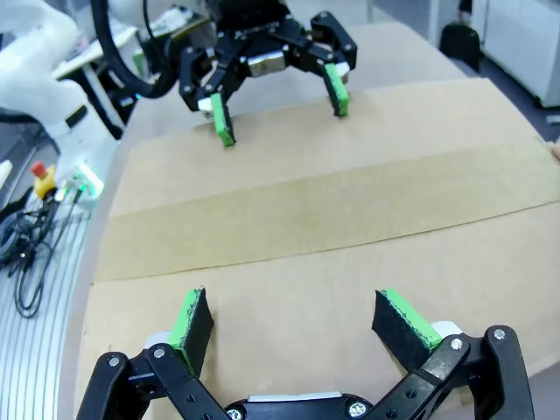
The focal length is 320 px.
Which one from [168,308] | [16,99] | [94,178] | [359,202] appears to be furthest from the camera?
[94,178]

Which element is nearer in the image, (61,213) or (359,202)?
(359,202)

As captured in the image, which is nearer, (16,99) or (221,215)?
(221,215)

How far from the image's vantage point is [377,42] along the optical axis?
0.558m

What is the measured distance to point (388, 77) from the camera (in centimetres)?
46.3

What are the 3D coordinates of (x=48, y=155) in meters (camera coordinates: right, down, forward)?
(-1.987, -0.525, 2.193)

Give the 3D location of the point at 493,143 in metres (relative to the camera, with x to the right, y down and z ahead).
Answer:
(0.159, -0.054, 0.197)

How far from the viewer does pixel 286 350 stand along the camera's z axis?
13.7cm

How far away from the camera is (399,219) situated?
173mm

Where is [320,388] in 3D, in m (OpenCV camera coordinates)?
(0.017, 0.073, 0.122)

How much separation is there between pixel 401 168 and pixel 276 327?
127 millimetres

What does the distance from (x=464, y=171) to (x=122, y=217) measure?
9.55 inches

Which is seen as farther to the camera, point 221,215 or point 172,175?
point 172,175

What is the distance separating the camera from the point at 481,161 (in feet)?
0.617

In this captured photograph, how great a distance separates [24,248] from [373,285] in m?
0.752

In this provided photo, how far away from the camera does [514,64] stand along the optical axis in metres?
1.658

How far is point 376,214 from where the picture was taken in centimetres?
17.9

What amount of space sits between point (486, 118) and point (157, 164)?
27.5 centimetres

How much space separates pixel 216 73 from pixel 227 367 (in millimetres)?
214

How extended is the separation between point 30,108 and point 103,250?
0.446 m

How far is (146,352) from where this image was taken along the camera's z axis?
90 millimetres

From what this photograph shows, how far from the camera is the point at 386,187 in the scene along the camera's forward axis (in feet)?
0.623

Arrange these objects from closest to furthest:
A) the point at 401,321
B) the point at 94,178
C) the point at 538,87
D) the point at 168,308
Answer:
the point at 401,321 → the point at 168,308 → the point at 94,178 → the point at 538,87
